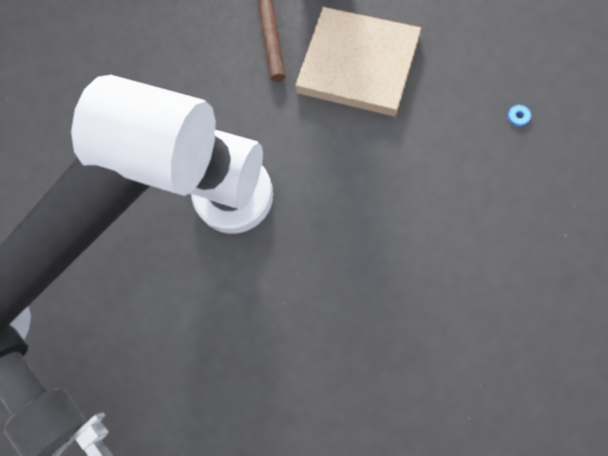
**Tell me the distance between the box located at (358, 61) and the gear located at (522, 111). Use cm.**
26.9 centimetres

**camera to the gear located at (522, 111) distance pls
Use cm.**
82.8 centimetres

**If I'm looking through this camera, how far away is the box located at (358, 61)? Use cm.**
85.5 centimetres

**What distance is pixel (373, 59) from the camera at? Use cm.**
85.4 centimetres

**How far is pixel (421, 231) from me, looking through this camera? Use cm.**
79.7 centimetres

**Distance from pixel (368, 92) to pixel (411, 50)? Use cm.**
10.2 centimetres

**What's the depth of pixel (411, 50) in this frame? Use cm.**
85.2 centimetres

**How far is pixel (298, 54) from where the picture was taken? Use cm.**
89.7 centimetres

